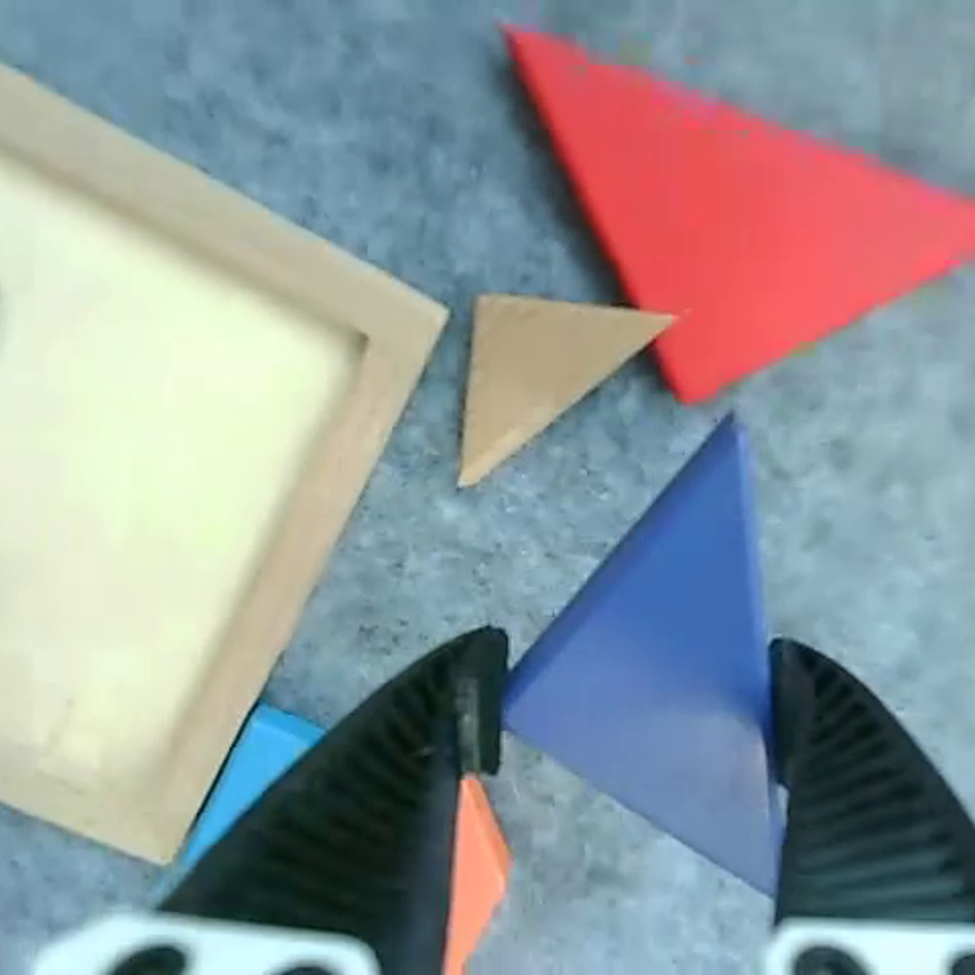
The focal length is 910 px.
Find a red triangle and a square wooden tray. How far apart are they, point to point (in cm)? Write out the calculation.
Red triangle: pixel (750, 214), depth: about 15.7 cm
Square wooden tray: pixel (374, 336), depth: about 15.4 cm
Offset across the image: about 6.7 cm
Depth offset = 15.7 - 15.4 = 0.3 cm
Total distance = sqrt(offset across the image^2 + depth offset^2) = sqrt(6.7^2 + 0.3^2) = 6.7 cm
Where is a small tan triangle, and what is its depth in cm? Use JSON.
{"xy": [537, 366], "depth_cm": 15.7}
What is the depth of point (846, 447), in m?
0.174
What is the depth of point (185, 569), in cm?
16.8
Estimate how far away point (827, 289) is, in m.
0.161
